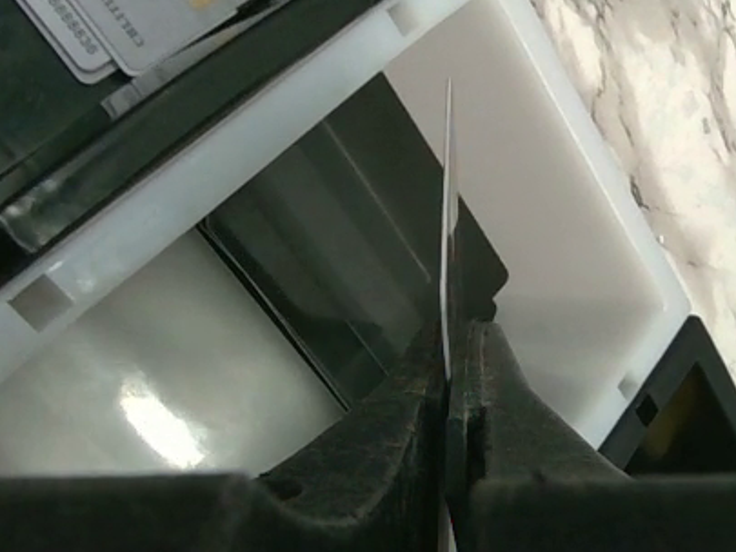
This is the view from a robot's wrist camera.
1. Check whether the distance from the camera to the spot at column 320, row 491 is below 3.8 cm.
No.
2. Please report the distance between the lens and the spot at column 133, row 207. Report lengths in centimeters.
It's 13.9 cm away.
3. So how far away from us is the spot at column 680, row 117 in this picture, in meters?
The camera is 0.333 m from the spot at column 680, row 117.
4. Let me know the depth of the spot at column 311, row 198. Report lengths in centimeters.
The camera is 22.0 cm from the spot at column 311, row 198.
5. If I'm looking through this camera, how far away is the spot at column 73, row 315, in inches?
Approximately 5.3 in.
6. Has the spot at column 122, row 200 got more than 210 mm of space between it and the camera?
No.
